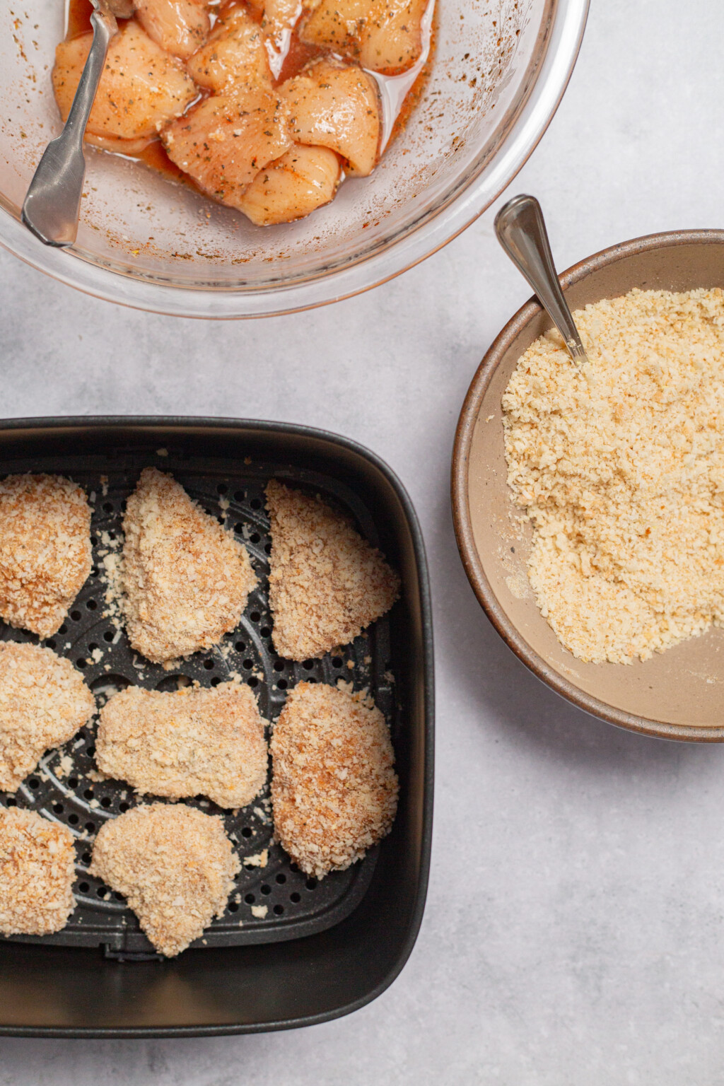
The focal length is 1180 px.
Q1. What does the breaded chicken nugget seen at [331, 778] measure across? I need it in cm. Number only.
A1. 4.7

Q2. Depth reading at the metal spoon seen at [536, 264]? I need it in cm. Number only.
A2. 41.6

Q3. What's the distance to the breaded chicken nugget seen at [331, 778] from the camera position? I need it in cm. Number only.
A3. 45.1

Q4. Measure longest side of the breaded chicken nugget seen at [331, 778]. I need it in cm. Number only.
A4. 7.0

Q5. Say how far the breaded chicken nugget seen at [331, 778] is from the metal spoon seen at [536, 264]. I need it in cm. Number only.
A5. 20.5

